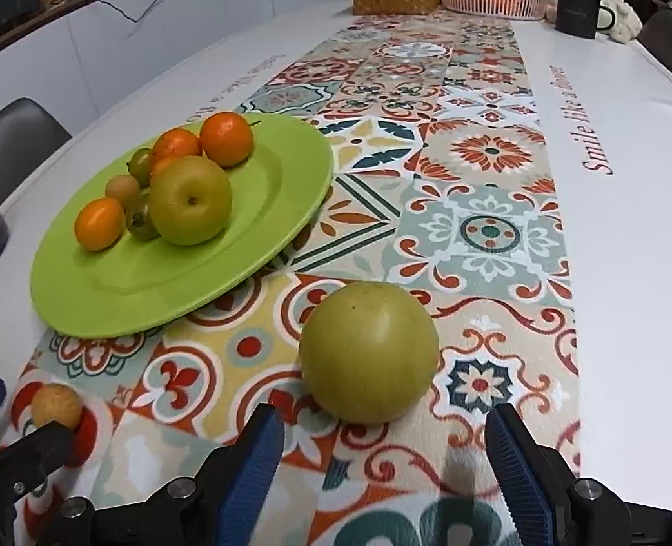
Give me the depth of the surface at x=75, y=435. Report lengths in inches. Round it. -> 6 inches.
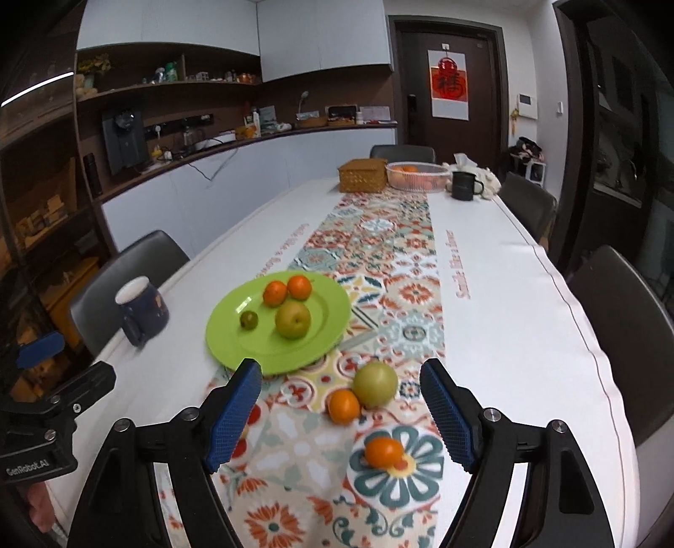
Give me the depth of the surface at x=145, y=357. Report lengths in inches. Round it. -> 13 inches.
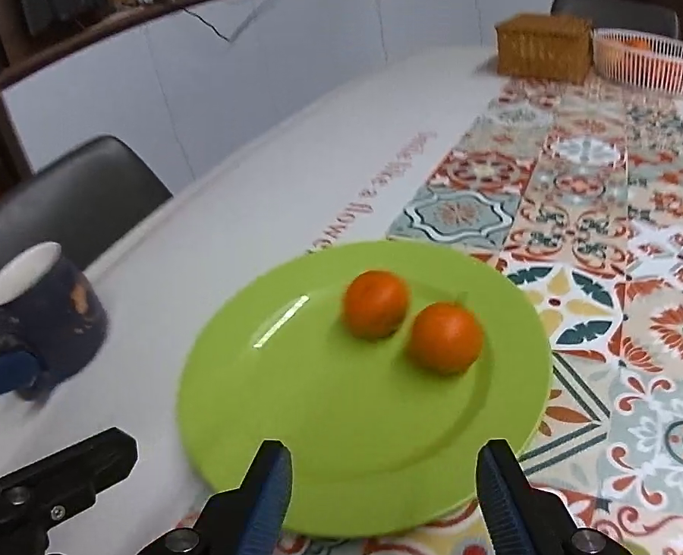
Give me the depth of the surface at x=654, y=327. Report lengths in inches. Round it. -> 10 inches.
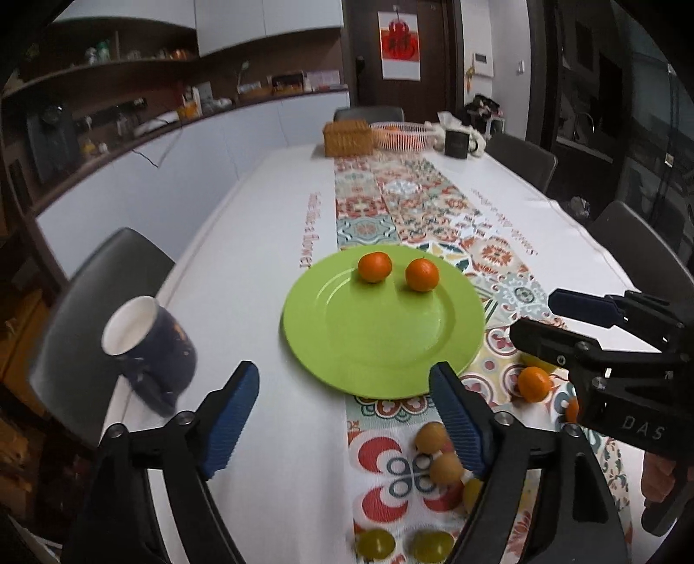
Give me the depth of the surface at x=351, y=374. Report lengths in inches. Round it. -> 9 inches.
